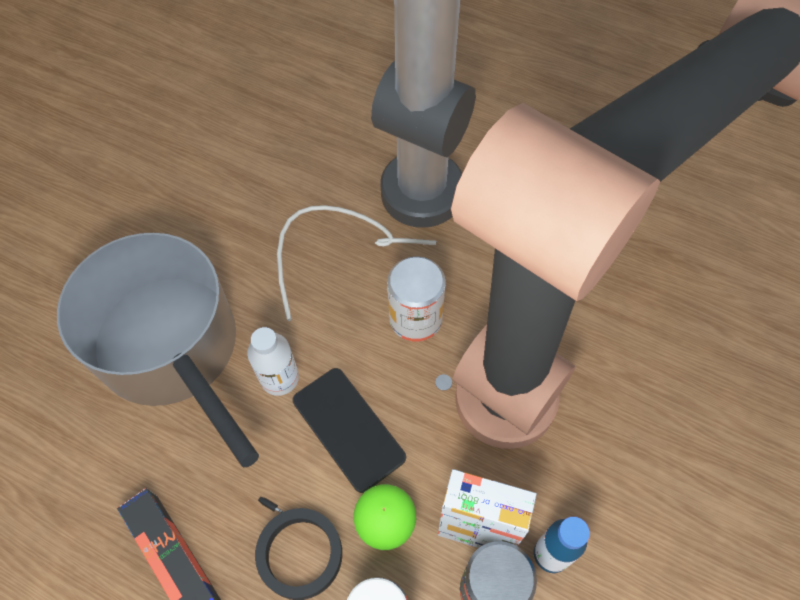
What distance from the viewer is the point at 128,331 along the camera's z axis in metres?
1.01

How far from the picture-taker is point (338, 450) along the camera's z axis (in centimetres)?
92.5

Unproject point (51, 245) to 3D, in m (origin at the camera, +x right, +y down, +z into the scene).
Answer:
(-0.518, -0.081, 1.087)

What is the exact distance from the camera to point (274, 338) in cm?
87.5

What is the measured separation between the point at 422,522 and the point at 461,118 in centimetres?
51.0

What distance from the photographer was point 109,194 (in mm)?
1129

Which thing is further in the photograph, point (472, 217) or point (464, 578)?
point (464, 578)

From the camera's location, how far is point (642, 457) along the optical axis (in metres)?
0.92

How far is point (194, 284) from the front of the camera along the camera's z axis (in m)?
1.05

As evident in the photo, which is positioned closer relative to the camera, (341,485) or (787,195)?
(341,485)

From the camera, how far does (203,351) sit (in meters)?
0.91

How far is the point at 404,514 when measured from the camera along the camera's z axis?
2.736 feet

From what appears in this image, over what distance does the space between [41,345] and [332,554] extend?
503 mm

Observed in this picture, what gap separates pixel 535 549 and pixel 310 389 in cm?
34.4

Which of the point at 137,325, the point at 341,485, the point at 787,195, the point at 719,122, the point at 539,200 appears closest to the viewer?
the point at 539,200

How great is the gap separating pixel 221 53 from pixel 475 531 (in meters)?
0.92

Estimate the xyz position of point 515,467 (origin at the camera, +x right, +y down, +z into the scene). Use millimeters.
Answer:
(145, 211, 920)
